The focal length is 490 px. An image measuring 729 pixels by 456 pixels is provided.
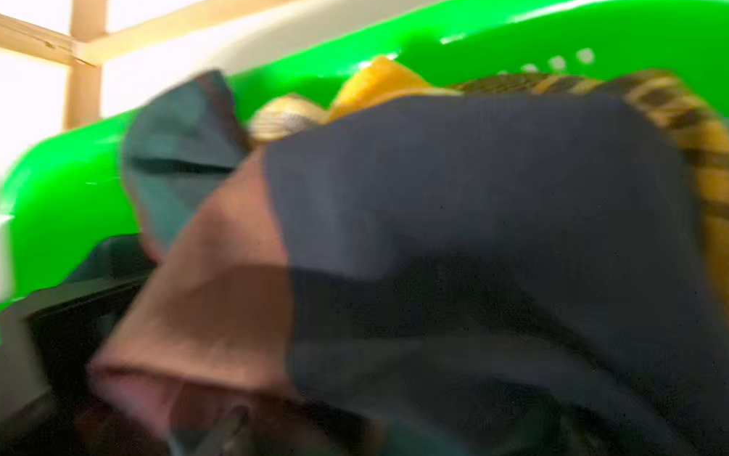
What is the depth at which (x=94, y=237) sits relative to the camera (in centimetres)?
26.6

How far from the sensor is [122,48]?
1.227ft

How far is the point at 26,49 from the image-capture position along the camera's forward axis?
1.173 feet

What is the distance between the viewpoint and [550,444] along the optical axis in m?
0.09

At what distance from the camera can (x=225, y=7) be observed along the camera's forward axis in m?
0.30

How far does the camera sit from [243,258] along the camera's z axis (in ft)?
0.36

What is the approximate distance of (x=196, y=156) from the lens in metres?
0.16

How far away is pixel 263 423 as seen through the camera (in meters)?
0.10

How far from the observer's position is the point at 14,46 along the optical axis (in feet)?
1.15
